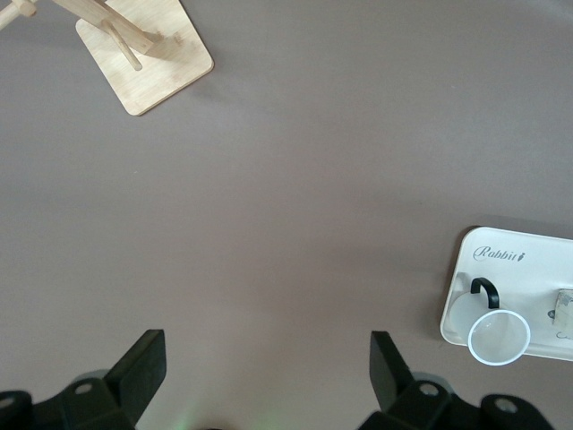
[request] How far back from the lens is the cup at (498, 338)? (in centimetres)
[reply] 58.2
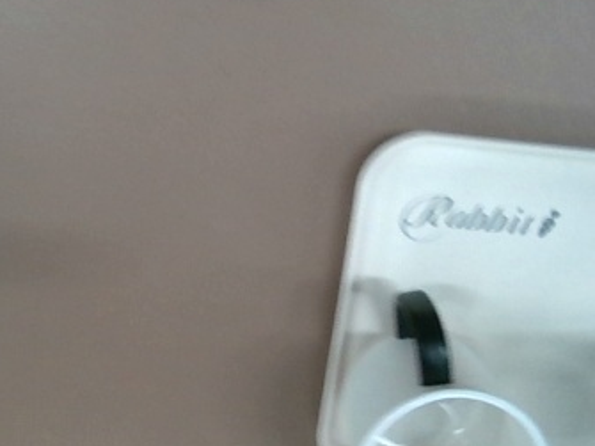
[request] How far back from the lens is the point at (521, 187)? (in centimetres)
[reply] 40.7
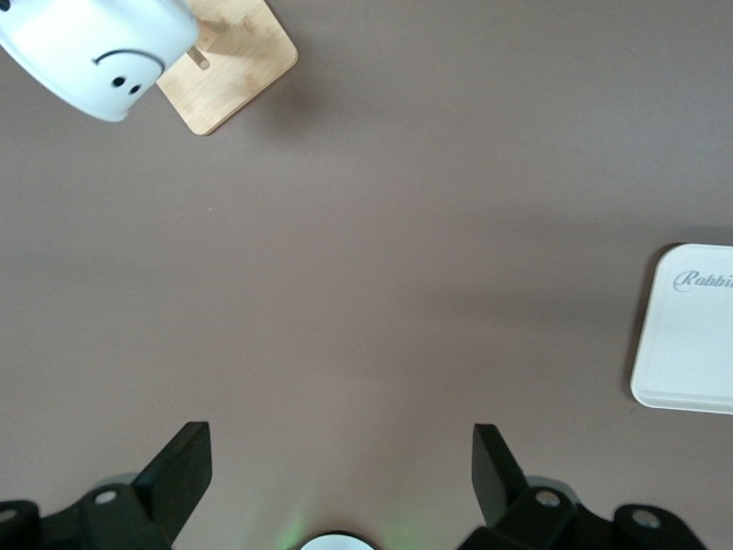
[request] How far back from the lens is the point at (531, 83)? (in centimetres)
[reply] 50.8
